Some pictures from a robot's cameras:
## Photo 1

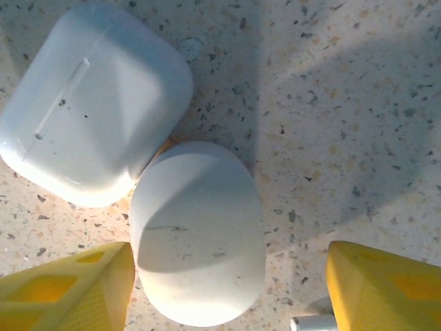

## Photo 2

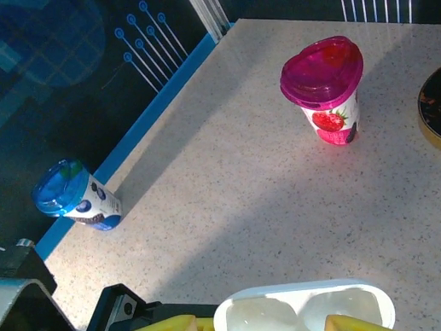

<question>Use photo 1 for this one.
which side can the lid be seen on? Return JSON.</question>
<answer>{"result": "left"}</answer>
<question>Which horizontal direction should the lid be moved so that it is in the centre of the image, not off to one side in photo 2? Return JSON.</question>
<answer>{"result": "left"}</answer>
